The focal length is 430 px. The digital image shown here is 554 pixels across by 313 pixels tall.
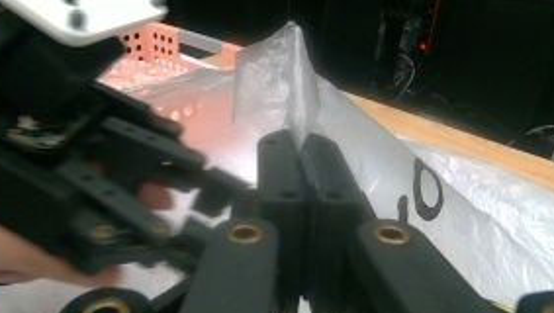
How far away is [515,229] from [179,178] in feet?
0.837

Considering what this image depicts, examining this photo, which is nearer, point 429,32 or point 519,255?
point 519,255

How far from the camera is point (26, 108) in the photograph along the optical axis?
14.9cm

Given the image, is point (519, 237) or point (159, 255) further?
point (519, 237)

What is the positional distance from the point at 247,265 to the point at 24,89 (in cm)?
12.1

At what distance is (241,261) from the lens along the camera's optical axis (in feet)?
0.211

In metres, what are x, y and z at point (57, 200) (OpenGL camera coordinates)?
(-0.071, -0.014, -0.134)

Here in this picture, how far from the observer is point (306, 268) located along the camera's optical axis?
0.276ft

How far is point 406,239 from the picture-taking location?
7.0 centimetres

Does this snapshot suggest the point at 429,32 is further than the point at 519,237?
Yes

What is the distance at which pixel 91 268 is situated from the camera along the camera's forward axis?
141 millimetres

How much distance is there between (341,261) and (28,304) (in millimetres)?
253

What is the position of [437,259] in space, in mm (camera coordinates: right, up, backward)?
(24, -16, -66)

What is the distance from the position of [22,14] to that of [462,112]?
1.969 m

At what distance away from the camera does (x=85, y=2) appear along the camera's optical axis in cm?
14.7

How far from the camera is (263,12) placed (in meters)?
1.498

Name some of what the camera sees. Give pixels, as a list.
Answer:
- plastic bag [277,83]

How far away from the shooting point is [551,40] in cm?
149.0
